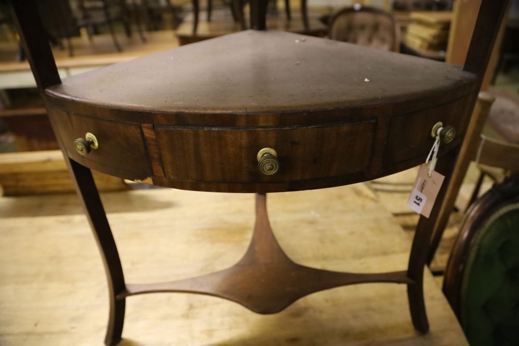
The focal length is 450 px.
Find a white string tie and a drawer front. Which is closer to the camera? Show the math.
White string tie: at (433, 153), depth ≈ 56.8 cm
Drawer front: at (247, 144), depth ≈ 49.3 cm
Compare the depths: 49.3 < 56.8
Closer to the camera: drawer front
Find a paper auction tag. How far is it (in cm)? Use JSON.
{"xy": [425, 191], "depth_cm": 64.9}
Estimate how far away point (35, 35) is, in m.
0.54
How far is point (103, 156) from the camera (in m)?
0.55
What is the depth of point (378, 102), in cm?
49.4
